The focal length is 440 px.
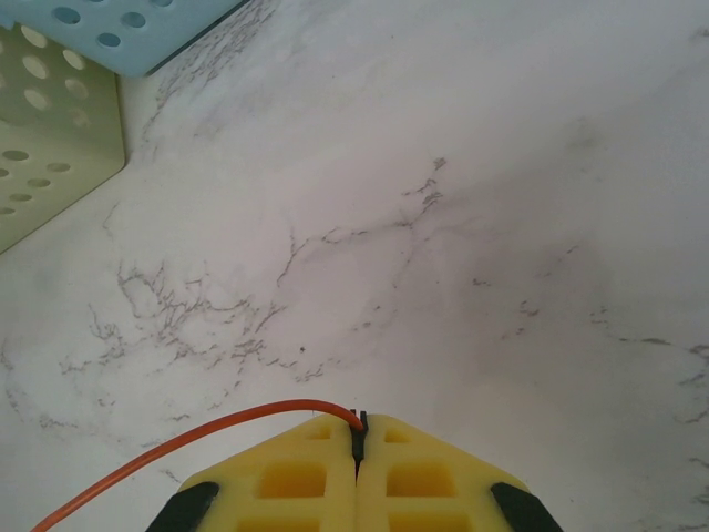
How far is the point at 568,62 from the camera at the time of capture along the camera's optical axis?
0.111 m

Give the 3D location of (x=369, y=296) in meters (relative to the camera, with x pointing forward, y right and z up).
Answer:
(0.130, 0.004, -0.008)

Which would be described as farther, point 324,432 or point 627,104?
point 627,104

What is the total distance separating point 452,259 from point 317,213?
0.048 metres

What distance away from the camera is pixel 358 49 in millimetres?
143

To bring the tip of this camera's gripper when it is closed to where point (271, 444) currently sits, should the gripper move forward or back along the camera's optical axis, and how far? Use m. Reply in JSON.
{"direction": "back", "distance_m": 0.017}

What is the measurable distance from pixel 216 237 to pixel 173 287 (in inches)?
1.12

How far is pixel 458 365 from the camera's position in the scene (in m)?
0.115

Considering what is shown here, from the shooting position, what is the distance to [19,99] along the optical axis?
0.509 ft

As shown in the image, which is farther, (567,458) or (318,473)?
(567,458)

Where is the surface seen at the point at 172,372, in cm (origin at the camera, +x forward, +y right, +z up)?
(16.6, -7.0, -3.9)

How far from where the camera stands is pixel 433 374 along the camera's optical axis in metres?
0.118

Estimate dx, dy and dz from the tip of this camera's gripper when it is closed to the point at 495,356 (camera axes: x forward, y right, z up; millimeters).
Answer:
(18, 36, 13)

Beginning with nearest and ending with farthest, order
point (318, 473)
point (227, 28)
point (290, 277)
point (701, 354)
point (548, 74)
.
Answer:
point (318, 473) < point (701, 354) < point (548, 74) < point (290, 277) < point (227, 28)

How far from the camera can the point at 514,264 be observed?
0.112 metres

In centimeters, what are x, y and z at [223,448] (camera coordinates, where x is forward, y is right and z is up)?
(15.0, -4.5, -6.2)

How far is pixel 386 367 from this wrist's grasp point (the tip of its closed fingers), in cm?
3.4

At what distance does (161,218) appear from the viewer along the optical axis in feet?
0.590

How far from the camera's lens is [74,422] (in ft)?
0.629

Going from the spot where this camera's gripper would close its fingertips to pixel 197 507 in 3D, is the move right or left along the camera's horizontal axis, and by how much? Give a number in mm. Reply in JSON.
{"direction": "left", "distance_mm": 22}

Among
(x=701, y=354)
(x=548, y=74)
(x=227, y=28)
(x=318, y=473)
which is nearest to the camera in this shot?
(x=318, y=473)

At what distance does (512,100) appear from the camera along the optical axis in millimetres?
117

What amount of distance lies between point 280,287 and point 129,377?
0.274ft

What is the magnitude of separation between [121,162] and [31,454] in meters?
0.144

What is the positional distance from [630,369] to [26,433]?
25.3cm

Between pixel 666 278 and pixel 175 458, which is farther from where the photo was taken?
pixel 175 458

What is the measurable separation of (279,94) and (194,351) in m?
0.099
